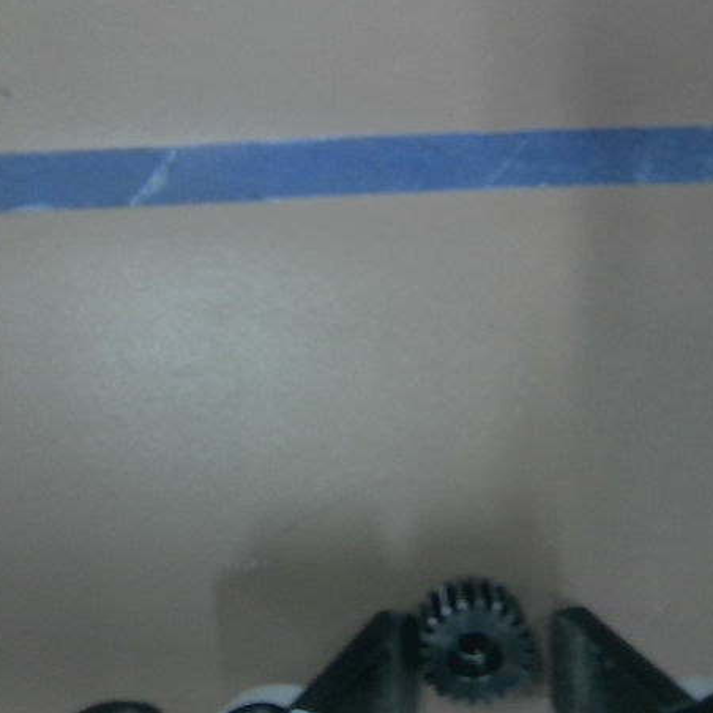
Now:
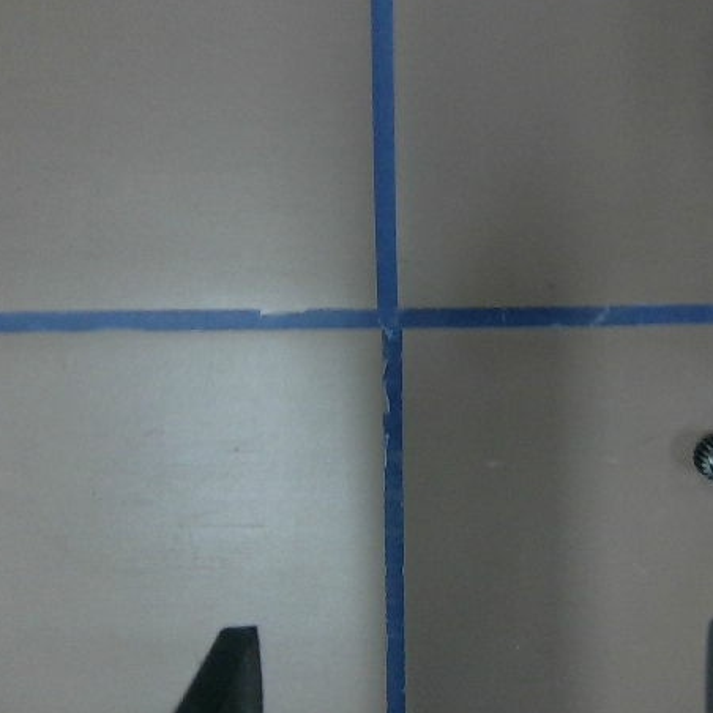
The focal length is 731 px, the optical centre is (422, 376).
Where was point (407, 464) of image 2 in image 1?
out of view
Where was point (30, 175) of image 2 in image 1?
out of view
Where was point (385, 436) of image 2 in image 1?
out of view
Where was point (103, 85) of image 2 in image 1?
out of view
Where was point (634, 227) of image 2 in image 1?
out of view
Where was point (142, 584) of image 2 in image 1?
out of view
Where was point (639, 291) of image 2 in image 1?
[265, 109]
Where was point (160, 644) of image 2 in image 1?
out of view
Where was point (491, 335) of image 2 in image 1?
out of view
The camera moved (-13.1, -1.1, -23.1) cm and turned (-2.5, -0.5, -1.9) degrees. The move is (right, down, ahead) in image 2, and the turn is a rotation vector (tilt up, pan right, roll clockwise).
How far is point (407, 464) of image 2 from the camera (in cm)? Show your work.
Same point in image 1: out of view, so can't triangulate
Depth: about 37.3 cm
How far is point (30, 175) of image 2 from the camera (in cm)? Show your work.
Same point in image 1: out of view, so can't triangulate
Depth: about 33.9 cm
